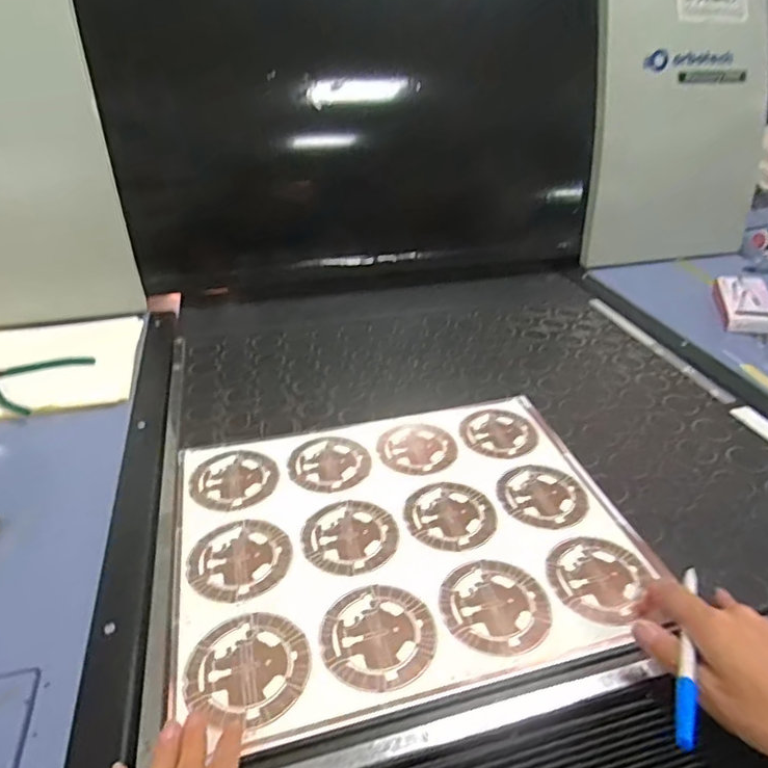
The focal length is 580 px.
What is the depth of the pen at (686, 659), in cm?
40.6
